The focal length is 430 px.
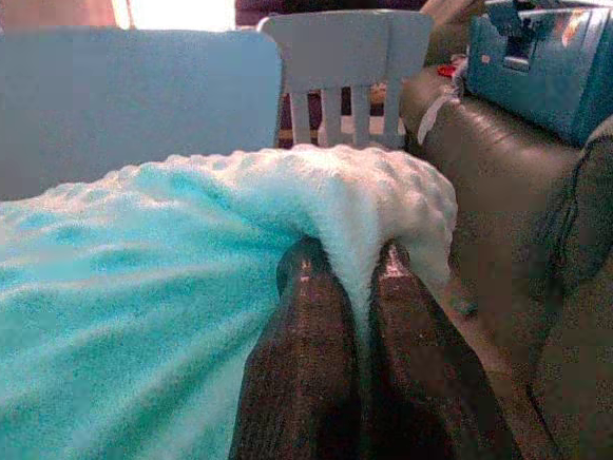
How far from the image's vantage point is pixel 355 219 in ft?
0.283

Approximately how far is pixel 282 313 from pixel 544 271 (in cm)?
65.7

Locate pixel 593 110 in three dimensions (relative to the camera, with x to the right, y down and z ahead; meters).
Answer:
(0.398, -0.166, 0.589)

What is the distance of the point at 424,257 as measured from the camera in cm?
11.6

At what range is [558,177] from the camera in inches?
22.93

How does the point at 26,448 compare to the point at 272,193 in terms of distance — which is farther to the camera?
the point at 272,193

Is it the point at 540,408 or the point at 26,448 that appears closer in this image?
the point at 26,448

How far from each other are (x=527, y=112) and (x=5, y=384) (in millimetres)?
888

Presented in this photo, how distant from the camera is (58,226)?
0.122 metres

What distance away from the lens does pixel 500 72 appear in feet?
2.968

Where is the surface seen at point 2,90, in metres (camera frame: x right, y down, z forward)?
(-0.311, -0.143, 0.439)

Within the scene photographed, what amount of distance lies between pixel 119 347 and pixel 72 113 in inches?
16.91

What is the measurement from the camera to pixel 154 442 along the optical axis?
0.081 metres

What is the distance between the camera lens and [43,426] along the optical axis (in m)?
0.079

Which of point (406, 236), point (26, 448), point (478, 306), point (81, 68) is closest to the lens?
point (26, 448)

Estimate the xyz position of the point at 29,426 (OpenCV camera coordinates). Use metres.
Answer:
(-0.050, 0.035, 0.078)

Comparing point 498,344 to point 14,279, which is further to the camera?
point 498,344

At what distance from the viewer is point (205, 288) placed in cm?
10.1

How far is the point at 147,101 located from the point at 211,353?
397 mm

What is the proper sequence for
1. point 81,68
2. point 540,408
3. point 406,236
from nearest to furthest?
point 406,236, point 81,68, point 540,408

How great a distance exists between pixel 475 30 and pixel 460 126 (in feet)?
0.837

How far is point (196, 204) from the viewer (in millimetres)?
120
